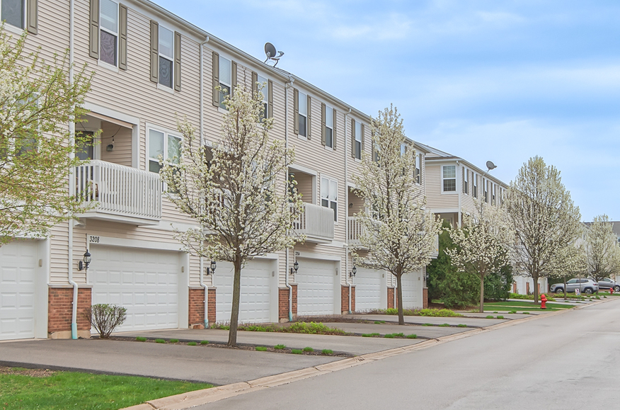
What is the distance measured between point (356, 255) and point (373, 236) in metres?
8.09

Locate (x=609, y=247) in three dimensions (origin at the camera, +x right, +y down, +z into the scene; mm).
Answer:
(25952, 3675, 76083)

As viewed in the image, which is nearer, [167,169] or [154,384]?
[154,384]

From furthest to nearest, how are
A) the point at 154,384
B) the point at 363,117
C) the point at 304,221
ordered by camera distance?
the point at 363,117
the point at 304,221
the point at 154,384

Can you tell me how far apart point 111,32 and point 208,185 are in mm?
6302

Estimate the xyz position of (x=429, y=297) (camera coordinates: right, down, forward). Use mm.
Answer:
(6422, 4936, 47445)

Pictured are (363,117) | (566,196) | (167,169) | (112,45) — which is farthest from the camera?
(566,196)

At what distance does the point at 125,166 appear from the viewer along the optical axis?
22786mm

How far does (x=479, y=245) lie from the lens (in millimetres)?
40401

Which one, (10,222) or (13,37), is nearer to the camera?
(10,222)

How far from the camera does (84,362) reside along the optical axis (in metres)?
15.7

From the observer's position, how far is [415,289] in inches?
1797

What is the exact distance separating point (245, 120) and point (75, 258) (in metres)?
5.58

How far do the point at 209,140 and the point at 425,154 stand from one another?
25.6m

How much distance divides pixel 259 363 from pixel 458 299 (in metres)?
31.1

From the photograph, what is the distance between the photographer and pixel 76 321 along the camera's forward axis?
21.2 meters

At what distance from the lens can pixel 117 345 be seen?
1938cm

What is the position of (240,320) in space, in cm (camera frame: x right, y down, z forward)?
(-223, 373, 2877)

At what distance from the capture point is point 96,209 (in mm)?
20842

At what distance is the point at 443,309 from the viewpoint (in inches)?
1662

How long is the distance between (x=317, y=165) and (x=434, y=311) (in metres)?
8.90

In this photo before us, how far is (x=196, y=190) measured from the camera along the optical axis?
2014 cm

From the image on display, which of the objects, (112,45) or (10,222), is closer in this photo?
(10,222)
